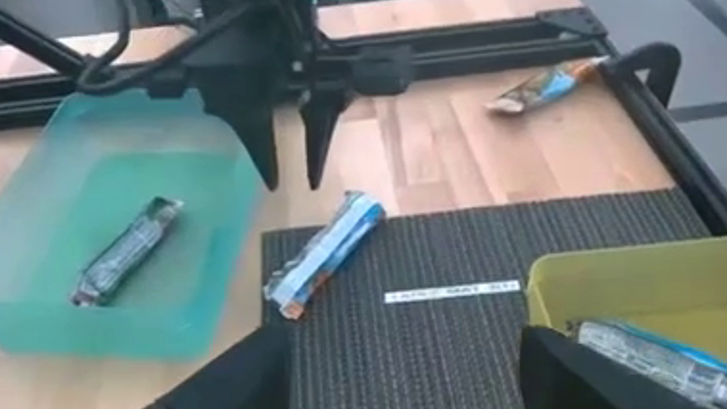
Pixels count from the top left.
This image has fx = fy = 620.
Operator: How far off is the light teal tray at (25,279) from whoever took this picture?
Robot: About 497 mm from the camera.
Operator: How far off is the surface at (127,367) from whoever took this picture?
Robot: About 435 mm from the camera.
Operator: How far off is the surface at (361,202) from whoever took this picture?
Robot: About 510 mm from the camera.
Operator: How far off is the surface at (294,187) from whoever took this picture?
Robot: About 570 mm from the camera.
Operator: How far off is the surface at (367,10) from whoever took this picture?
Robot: About 801 mm from the camera.
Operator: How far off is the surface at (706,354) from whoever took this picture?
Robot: About 382 mm from the camera.
